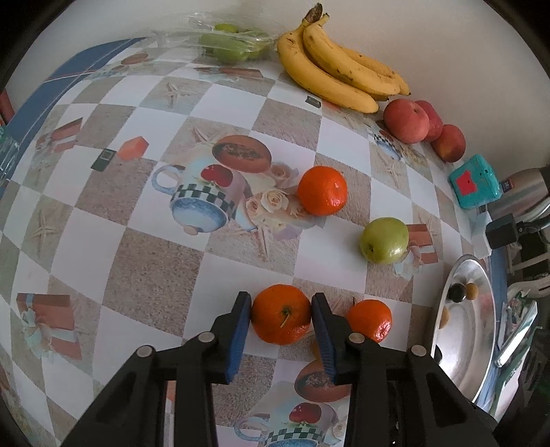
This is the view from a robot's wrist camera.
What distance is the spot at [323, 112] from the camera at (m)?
about 0.219 metres
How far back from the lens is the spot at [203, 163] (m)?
about 0.161 metres
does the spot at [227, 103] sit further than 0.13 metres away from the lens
yes
